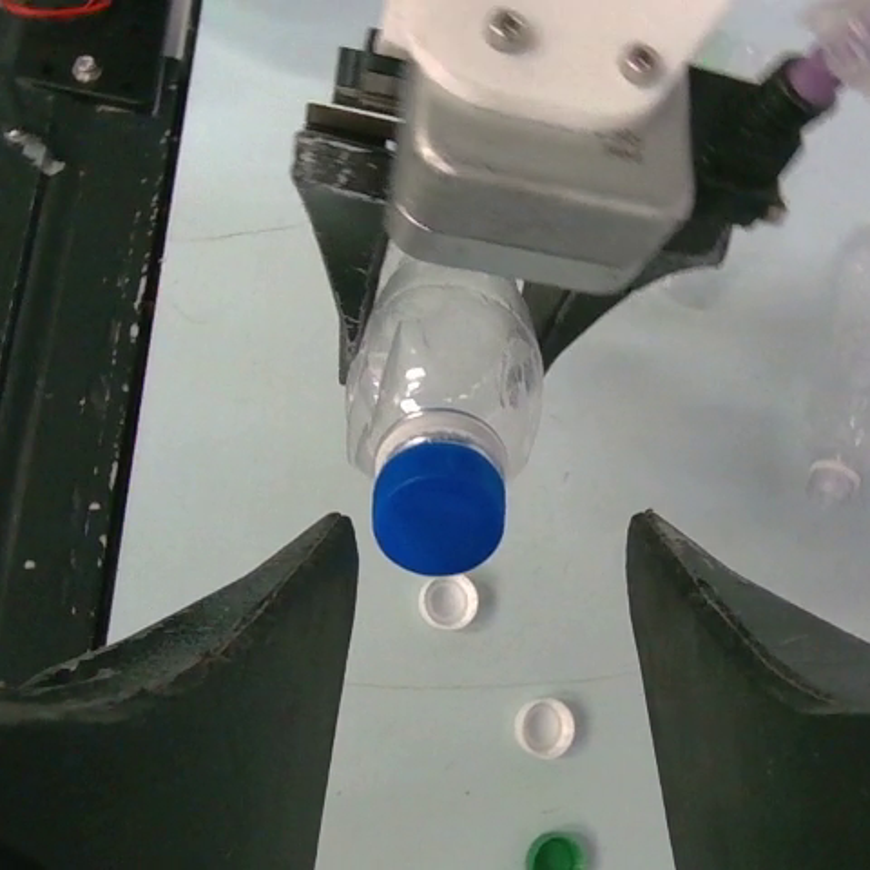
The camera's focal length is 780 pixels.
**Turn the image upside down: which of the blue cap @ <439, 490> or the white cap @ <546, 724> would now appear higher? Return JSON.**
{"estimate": "the white cap"}

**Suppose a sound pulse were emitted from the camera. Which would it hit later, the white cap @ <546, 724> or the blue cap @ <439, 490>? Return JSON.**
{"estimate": "the white cap"}

